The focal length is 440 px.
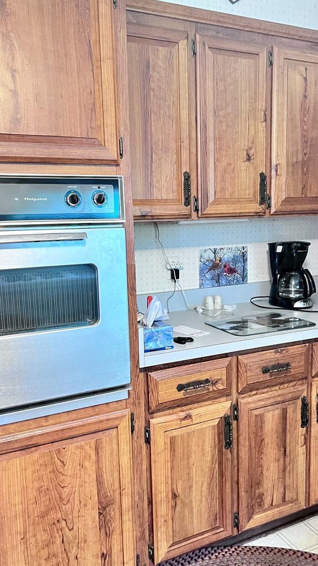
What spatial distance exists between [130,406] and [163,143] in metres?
1.08

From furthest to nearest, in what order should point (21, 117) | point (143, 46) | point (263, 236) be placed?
point (263, 236), point (143, 46), point (21, 117)

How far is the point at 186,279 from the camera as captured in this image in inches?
92.4

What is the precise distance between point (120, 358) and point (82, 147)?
0.70m

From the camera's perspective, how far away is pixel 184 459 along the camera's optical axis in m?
1.71

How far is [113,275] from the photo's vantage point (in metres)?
1.45

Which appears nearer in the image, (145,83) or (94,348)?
(94,348)

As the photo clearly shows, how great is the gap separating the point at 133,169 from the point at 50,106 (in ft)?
1.71

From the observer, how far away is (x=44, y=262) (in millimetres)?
1349

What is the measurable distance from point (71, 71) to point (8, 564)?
5.19 feet

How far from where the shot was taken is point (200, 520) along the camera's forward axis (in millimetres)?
1779

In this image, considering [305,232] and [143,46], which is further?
[305,232]

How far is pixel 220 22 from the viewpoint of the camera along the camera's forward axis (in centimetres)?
191

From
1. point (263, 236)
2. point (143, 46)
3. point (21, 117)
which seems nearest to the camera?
point (21, 117)

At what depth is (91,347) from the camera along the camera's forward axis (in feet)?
4.71

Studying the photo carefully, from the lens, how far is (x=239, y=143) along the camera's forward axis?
2.03 m

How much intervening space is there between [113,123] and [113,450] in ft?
3.66

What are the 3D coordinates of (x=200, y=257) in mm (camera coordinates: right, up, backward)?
(224, 140, -2370)

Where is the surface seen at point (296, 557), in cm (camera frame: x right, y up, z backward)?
(59, -119, -188)

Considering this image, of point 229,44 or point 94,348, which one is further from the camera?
point 229,44

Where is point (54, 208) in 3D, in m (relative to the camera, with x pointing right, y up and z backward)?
(-0.33, 0.23, -1.37)

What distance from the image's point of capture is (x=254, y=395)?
1835 millimetres

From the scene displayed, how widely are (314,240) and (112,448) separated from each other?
1.83m
